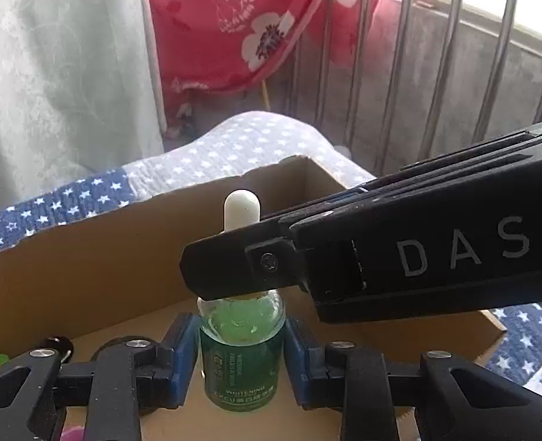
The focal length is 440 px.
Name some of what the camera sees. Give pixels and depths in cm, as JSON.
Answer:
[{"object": "green dropper bottle", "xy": [241, 352], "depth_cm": 12.0}, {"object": "open cardboard box", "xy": [100, 264], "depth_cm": 29.6}]

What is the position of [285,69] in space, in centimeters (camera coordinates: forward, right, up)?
(131.5, 4.7, 46.7)

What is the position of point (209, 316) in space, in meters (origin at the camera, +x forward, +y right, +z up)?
(0.122, -0.017, -0.027)

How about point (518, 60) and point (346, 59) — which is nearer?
point (518, 60)

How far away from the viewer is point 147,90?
103.1cm

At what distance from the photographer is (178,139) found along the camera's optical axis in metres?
1.373

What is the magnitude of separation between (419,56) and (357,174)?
63.9 centimetres

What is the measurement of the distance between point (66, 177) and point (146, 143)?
241mm

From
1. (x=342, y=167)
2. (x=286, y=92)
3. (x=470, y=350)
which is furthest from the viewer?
(x=286, y=92)

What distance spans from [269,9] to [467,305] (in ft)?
3.986

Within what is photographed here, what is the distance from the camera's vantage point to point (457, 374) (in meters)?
0.087

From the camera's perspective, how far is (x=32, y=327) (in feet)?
0.945

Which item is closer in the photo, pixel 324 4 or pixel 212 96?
pixel 324 4

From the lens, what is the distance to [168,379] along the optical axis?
0.321 feet

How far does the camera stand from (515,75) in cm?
82.2

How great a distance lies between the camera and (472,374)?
85 mm

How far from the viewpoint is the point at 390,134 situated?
1.200 m

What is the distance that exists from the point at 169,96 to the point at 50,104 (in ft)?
1.647
